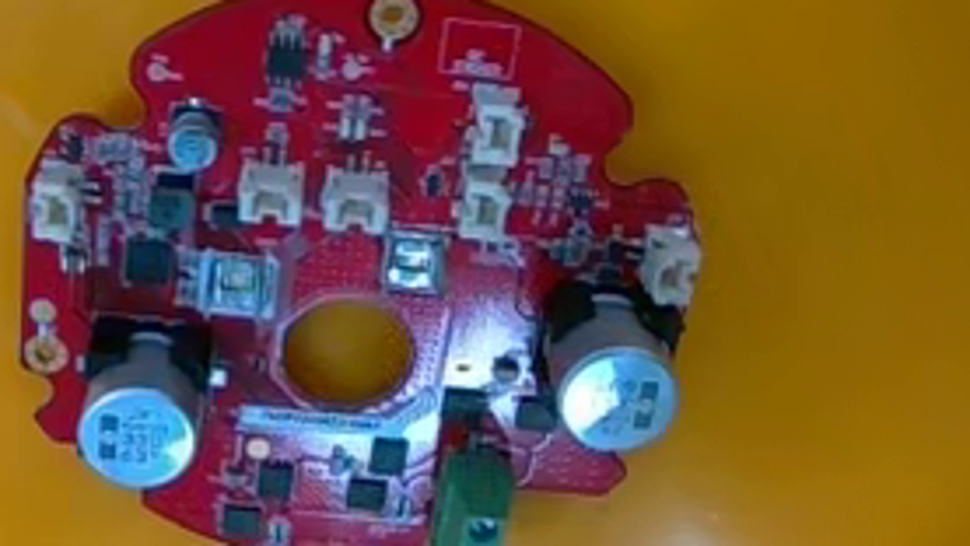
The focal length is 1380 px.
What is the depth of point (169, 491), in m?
0.204
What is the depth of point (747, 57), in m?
0.191
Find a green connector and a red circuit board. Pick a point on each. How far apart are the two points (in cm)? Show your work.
Green connector: at (470, 505), depth: about 19.0 cm
Red circuit board: at (337, 85), depth: about 17.7 cm
Gap in the image plane: about 6.0 cm
Depth gap = 19.0 - 17.7 = 1.3 cm
Straight-line distance = sqrt(gap in the image plane^2 + depth gap^2) = sqrt(6.0^2 + 1.3^2) = 6.1 cm
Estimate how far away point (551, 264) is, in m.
0.187
